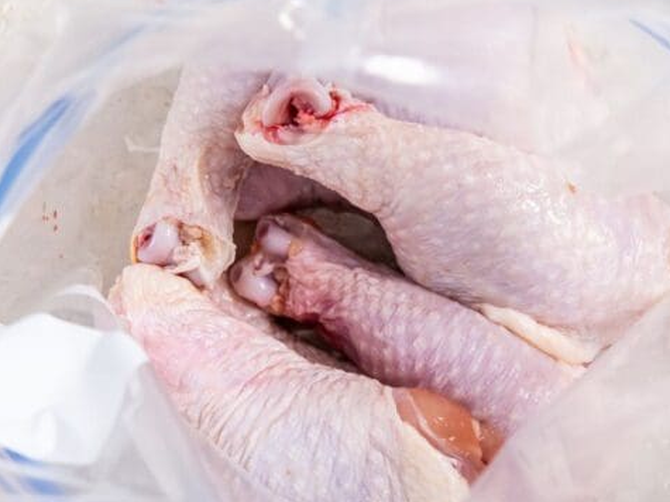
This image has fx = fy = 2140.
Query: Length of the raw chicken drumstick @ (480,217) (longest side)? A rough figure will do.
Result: 5in.
